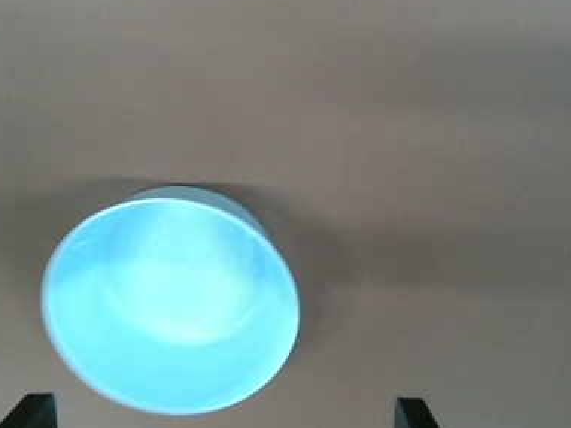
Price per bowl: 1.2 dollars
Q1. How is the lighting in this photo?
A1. The lighting is uneven, with a bright glow inside the bowl and soft shadows on the surface around it.

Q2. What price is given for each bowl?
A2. 1.2 dollars

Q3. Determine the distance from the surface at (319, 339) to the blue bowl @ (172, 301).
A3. About 8.6 centimetres

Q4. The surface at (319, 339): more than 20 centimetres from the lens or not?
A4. Yep

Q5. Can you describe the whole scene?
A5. A round, light blue bowl sits on a plain greyish-brown surface, toward the left of the view. Two dark gripper tips show at the bottom edge. The rest of the surface looks empty.

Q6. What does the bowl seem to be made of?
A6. Probably smooth plastic

